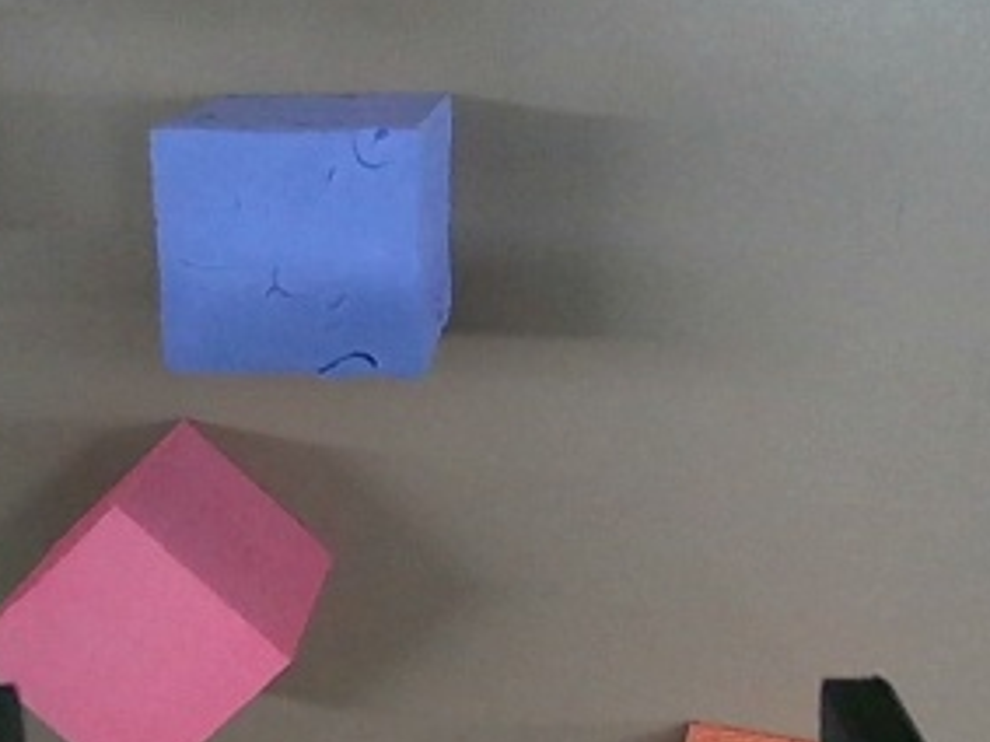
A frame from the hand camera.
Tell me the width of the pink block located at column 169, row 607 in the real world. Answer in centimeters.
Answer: The breadth of the pink block located at column 169, row 607 is about 8.0 centimetres.
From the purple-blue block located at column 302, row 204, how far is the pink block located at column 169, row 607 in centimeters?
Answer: The direct distance between the purple-blue block located at column 302, row 204 and the pink block located at column 169, row 607 works out to 10.8 centimetres.
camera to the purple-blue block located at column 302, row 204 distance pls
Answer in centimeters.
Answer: The depth at the purple-blue block located at column 302, row 204 is 30.8 centimetres.
